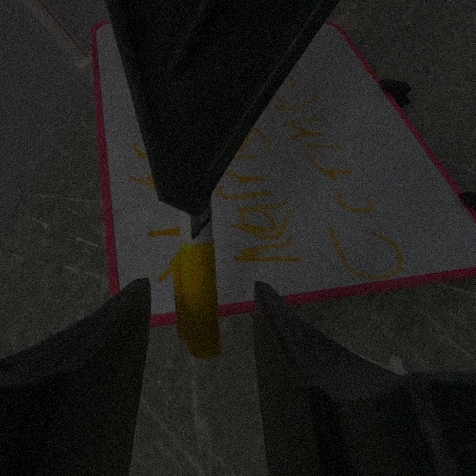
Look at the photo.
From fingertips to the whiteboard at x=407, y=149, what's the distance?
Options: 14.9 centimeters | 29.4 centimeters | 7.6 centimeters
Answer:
29.4 centimeters
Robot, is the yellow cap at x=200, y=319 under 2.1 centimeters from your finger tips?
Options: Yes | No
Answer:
Yes
